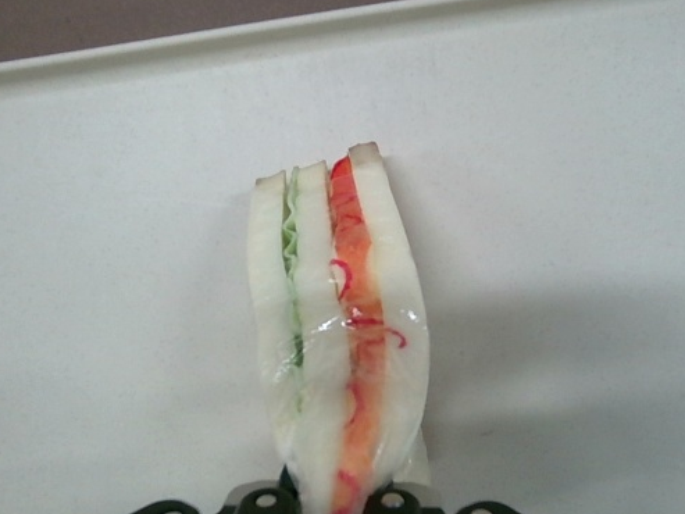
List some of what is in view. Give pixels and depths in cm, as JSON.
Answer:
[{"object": "tray", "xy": [605, 224], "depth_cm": 21.1}, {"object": "sandwich", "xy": [338, 336], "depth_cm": 14.2}]

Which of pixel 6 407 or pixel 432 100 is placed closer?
pixel 432 100

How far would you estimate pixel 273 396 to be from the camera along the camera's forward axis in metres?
0.136

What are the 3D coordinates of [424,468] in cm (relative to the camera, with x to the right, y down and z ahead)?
(2.4, 6.1, 15.1)

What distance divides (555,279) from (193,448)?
0.167m

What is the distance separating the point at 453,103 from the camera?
0.701 ft

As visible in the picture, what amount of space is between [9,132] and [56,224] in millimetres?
40

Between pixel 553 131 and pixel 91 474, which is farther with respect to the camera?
pixel 91 474

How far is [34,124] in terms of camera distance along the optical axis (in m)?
0.226

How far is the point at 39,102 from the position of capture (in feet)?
0.741

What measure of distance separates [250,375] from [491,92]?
15.1cm

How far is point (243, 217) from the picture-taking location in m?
0.222

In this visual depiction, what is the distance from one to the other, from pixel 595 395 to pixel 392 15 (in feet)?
0.571

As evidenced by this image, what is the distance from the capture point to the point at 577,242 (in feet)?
0.698

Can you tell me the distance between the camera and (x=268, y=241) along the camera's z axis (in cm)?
17.1

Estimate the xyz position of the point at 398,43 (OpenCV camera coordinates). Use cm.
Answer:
(2.2, -8.3, 21.4)

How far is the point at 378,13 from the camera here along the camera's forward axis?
0.211m
